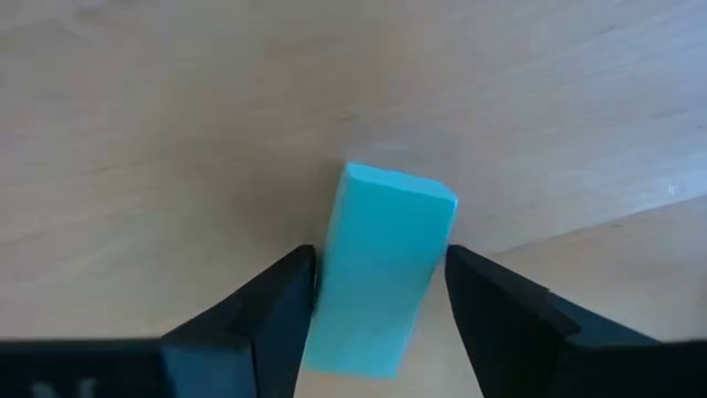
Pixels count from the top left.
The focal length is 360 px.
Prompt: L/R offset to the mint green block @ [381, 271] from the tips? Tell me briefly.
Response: From here, 0.2 centimeters to the left.

